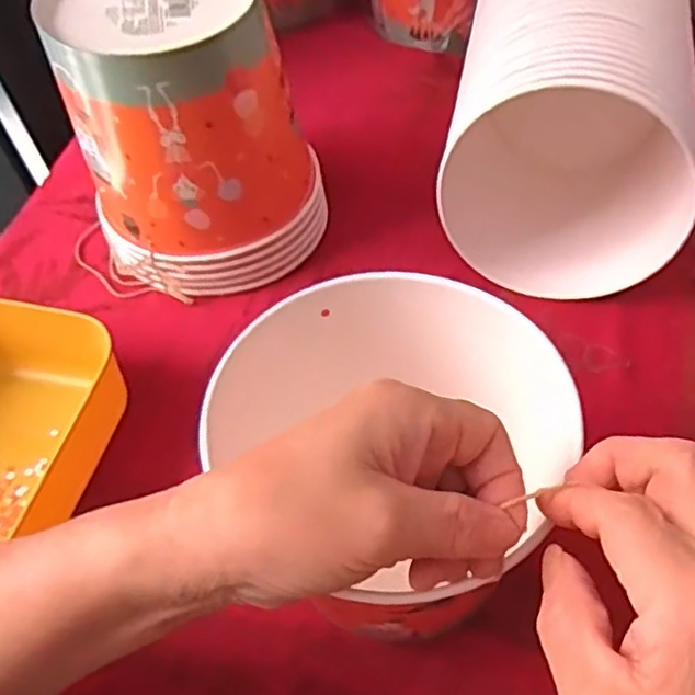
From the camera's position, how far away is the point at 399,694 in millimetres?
346

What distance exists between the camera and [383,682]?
350 millimetres

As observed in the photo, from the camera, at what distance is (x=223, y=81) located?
1.474 feet

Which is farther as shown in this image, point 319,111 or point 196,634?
point 319,111

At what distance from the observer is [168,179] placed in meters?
0.473

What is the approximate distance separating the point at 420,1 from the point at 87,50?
0.354m

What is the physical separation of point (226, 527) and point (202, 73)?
31.8 centimetres

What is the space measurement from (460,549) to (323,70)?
62.8 centimetres

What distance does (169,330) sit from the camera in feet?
1.800

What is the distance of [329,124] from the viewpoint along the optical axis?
2.250 ft

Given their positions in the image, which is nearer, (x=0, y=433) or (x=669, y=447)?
(x=669, y=447)

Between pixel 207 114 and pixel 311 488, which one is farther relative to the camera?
pixel 207 114

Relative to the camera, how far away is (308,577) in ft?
0.668

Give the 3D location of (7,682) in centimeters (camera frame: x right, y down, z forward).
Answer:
(-13.0, 12.9, 26.0)

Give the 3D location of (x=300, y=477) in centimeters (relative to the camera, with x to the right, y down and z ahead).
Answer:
(-1.4, 4.0, 20.5)

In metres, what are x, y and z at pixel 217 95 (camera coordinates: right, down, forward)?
(-0.074, -0.145, 0.451)

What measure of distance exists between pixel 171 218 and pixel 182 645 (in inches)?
10.99

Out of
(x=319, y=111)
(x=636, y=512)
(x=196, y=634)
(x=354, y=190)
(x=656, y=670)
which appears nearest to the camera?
(x=656, y=670)

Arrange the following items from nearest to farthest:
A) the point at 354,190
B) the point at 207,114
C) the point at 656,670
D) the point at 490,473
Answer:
the point at 656,670, the point at 490,473, the point at 207,114, the point at 354,190

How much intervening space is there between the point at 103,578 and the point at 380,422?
103mm

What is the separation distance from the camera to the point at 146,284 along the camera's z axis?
0.550m

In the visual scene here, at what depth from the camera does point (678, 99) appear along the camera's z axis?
1.412 feet

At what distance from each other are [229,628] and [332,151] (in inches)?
16.85
